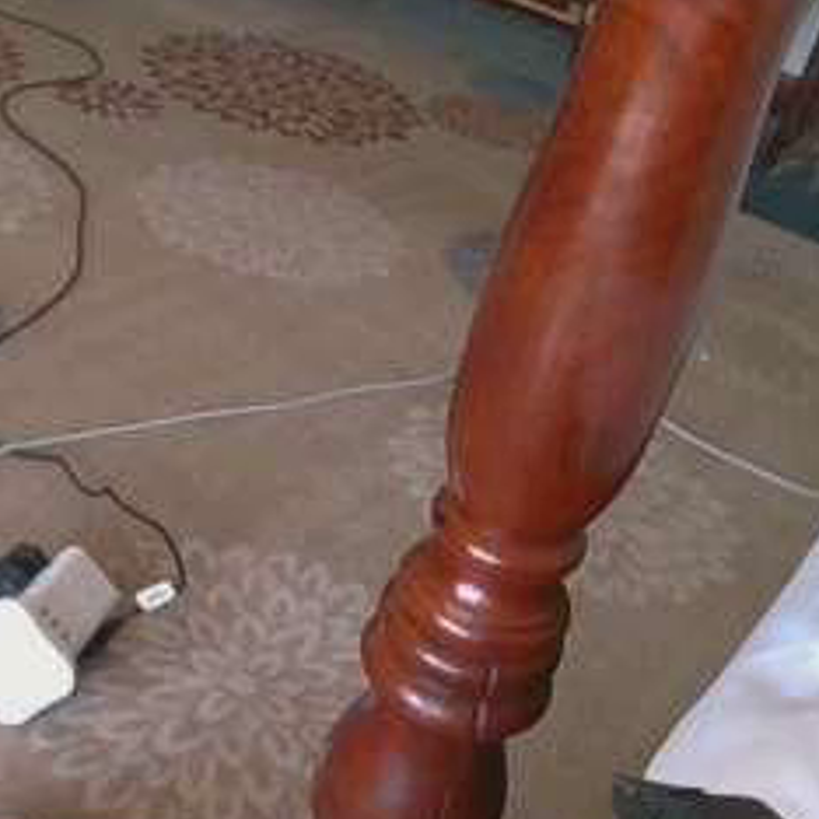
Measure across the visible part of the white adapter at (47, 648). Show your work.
True size ~ 9.6 cm
Edges: (12, 600), (76, 688)
Size in the image = sqrt((76 - 12)**2 + (688 - 600)**2) = 109 px
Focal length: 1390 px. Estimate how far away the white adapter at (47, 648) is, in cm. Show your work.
Depth = focal length * true size / size in the image = 1390 * 9.6 / 109 = 122.4 cm
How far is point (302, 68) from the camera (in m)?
2.916
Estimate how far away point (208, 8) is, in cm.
312.6
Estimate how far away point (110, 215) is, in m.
2.156
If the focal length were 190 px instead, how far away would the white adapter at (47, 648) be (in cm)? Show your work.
Depth = focal length * true size / size in the image = 190 * 9.6 / 109 = 16.7 cm
